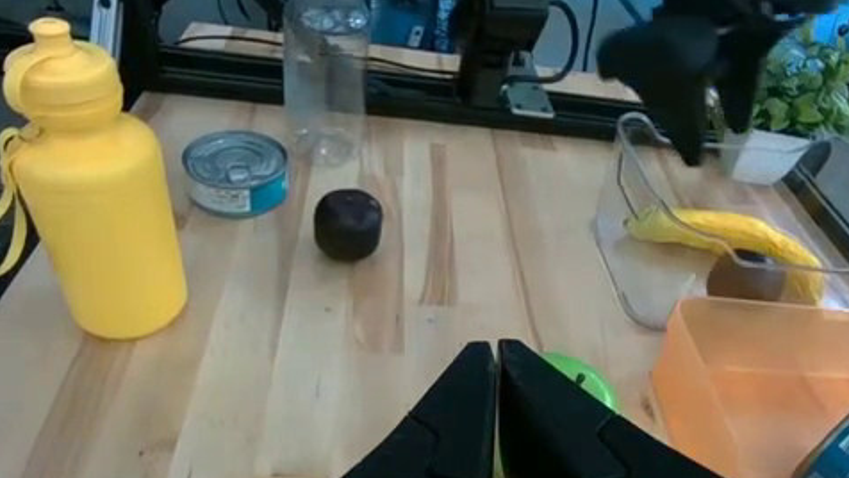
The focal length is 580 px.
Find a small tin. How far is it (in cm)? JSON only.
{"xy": [232, 159], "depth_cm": 48.9}
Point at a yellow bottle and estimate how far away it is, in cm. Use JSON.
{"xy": [82, 159], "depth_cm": 29.4}
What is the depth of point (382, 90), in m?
0.643
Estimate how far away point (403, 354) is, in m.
0.408
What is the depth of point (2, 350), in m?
0.361
